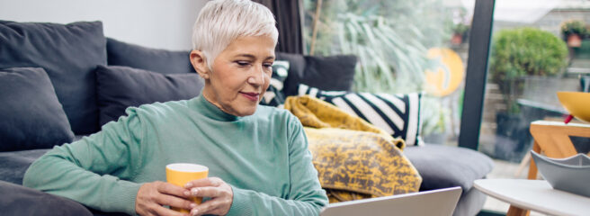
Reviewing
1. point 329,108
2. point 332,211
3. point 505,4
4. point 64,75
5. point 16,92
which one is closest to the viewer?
point 332,211

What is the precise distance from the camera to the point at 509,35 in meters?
2.71

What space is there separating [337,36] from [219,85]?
228 centimetres

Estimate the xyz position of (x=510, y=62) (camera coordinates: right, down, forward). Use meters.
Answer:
(1.35, -0.28, 2.73)

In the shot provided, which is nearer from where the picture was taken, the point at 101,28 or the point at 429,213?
the point at 429,213

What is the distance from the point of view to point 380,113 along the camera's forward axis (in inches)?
89.1

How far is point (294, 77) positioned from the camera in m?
2.53

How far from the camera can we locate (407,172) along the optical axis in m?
1.61

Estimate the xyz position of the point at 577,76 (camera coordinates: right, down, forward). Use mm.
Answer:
(1671, -183, 2574)

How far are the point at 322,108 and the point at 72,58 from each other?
3.61 ft

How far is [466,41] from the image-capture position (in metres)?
2.80

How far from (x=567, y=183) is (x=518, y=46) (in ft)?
5.36

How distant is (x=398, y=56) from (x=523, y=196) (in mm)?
1867

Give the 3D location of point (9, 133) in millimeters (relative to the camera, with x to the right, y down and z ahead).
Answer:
(-920, 83, 1404)

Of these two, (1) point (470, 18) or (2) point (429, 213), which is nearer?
(2) point (429, 213)

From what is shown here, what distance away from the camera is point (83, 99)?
1.81 metres

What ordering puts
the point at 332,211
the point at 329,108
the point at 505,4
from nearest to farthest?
the point at 332,211
the point at 329,108
the point at 505,4

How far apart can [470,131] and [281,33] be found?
1.41 m

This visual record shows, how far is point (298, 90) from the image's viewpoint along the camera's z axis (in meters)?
2.44

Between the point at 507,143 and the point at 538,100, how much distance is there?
322 mm

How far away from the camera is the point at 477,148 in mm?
2736

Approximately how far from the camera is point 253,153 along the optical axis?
3.30ft
